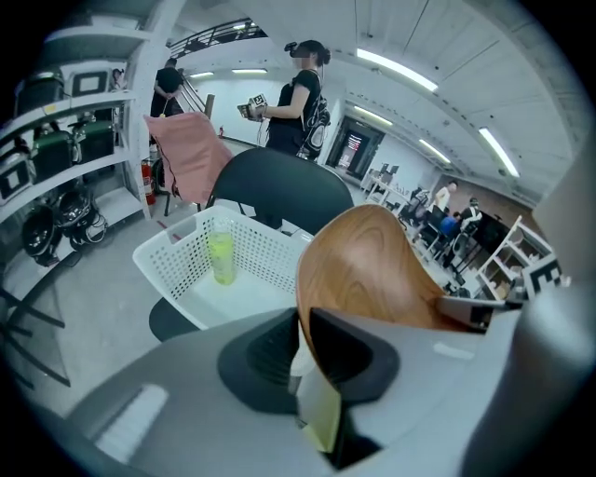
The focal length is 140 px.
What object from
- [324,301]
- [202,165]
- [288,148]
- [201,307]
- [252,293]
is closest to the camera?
[324,301]

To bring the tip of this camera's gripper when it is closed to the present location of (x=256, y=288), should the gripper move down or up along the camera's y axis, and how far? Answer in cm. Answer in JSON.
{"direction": "down", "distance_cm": 10.5}

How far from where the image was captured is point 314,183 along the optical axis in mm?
366

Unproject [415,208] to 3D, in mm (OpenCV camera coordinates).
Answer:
(2748, -736, 2831)

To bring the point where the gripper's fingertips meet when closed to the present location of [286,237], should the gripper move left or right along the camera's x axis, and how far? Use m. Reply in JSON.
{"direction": "left", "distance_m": 0.047}

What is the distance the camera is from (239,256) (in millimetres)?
417

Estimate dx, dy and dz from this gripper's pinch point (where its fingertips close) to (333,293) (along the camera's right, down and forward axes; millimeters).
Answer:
(29, 11, 47)

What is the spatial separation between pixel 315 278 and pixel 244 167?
38.0 centimetres

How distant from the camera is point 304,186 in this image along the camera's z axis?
37.0 cm

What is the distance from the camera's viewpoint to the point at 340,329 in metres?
0.069

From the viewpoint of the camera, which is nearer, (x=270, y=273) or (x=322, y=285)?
(x=322, y=285)

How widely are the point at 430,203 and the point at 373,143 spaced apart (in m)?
3.313

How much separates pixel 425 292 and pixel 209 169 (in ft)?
3.492

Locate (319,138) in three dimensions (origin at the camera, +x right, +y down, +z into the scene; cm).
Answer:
(11.8, -68.3, 83.4)

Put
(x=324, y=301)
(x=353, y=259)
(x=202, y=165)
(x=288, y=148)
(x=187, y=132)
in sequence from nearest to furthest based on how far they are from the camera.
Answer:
(x=324, y=301), (x=353, y=259), (x=187, y=132), (x=202, y=165), (x=288, y=148)

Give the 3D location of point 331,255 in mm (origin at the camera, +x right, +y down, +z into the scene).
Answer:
(33, 20, 161)

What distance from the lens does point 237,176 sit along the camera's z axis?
37.0 cm

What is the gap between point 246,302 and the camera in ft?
1.237

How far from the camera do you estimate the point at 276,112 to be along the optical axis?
66.5 centimetres

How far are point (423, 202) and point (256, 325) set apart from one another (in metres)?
4.023

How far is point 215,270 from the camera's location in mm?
339

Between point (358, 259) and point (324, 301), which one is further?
point (358, 259)

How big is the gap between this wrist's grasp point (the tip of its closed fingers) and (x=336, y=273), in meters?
0.064

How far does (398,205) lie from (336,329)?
4.038 metres

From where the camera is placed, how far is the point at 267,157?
36.2 cm

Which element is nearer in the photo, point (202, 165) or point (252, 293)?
point (252, 293)

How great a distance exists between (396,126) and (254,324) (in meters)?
5.721
